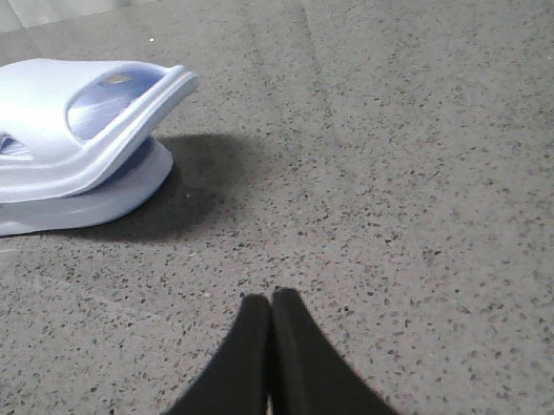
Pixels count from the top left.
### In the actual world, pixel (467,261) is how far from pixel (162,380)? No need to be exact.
Looks like 14 cm.

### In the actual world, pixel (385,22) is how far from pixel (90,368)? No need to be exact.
Looks like 32 cm.

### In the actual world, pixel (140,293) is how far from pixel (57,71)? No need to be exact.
Looks like 13 cm.

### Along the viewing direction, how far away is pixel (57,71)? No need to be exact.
I'd estimate 28 cm.

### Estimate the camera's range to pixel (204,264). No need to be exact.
That's 27 cm.

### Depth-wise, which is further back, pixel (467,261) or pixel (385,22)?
Farther: pixel (385,22)

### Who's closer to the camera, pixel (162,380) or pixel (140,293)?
Pretty sure it's pixel (162,380).

